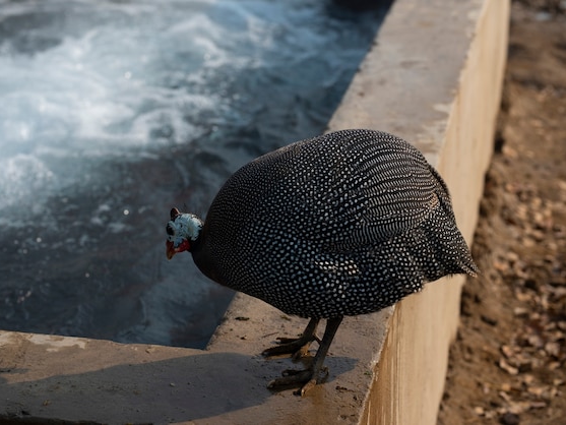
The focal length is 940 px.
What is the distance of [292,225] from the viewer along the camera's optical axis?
2871 mm

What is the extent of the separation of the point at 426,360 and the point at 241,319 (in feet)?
3.50

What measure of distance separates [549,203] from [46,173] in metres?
3.46

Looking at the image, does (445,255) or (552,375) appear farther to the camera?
(552,375)

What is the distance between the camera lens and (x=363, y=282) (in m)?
2.88

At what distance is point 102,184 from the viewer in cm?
571

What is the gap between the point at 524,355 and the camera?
5.09m

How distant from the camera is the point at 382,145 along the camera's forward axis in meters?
3.07

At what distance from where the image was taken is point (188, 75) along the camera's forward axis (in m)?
7.28

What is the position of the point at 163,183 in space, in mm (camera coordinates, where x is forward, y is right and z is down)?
(5724, -727, -176)

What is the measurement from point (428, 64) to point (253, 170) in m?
2.54

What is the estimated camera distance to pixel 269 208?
2910 millimetres

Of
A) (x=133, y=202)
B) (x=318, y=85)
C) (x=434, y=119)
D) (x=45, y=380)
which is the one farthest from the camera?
(x=318, y=85)

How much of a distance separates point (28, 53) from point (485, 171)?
145 inches

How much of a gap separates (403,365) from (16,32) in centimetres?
550

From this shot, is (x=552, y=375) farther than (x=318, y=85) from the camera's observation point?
No

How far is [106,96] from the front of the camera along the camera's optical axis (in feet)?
22.6

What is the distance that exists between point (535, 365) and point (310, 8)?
4.96m

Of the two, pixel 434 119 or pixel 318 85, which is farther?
pixel 318 85

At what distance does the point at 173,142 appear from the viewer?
626cm

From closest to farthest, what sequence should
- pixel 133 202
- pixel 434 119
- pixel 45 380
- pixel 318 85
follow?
pixel 45 380 → pixel 434 119 → pixel 133 202 → pixel 318 85

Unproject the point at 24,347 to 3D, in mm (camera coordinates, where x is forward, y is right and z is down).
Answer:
(3183, -870, 454)

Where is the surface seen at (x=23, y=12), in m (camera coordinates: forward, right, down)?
(8.31, -2.28, -1.76)
